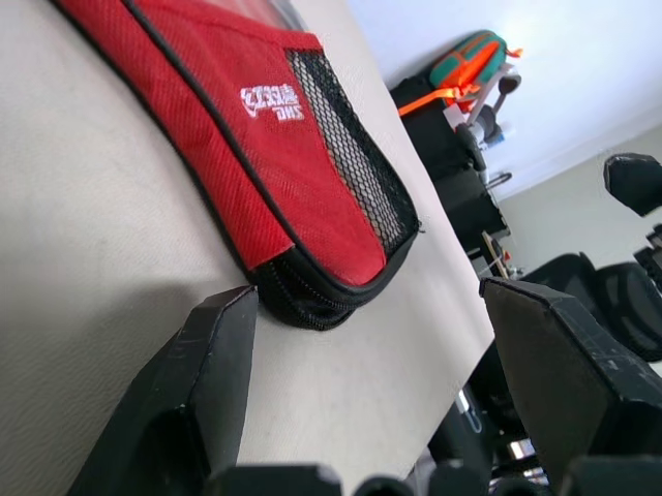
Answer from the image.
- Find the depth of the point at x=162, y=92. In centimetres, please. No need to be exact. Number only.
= 12
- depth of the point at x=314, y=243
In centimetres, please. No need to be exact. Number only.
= 14
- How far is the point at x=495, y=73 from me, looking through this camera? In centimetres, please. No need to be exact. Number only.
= 114
